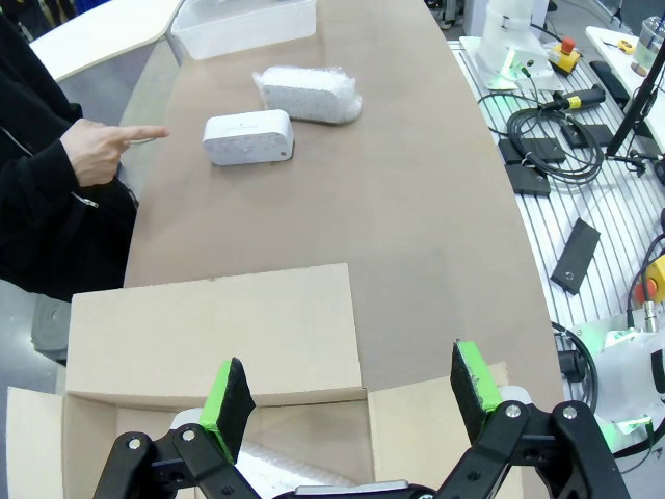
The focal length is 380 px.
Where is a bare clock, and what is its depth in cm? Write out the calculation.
Position in the image: (246, 138)
Edge pixels: (202, 142), (294, 134)
Size in the image = sqrt((294 - 202)^2 + (142 - 134)^2) = 92 px
True size: about 14.1 cm
Depth = focal length * true size / size in the image = 380 * 14.1 / 92 = 58.2 cm
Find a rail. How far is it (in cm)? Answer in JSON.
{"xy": [561, 156], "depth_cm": 69.0}
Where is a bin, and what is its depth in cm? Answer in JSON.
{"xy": [244, 23], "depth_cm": 66.4}
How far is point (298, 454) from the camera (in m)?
0.386
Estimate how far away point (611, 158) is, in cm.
60.8
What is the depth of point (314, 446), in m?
0.388
